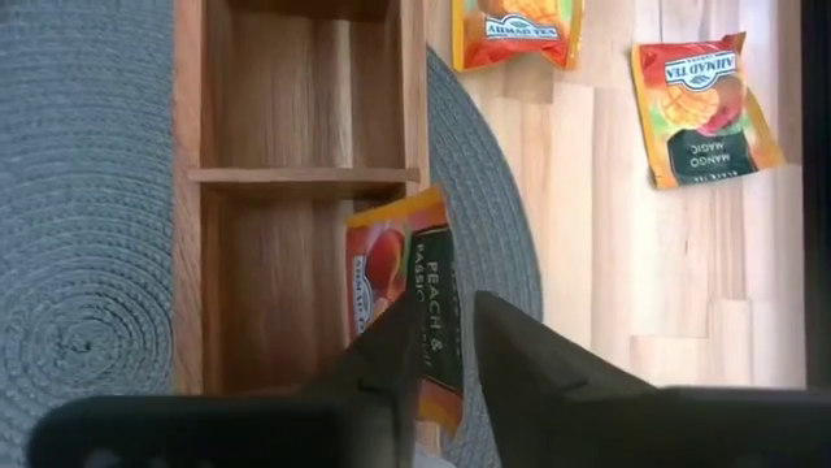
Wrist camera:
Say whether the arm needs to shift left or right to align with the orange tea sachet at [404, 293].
left
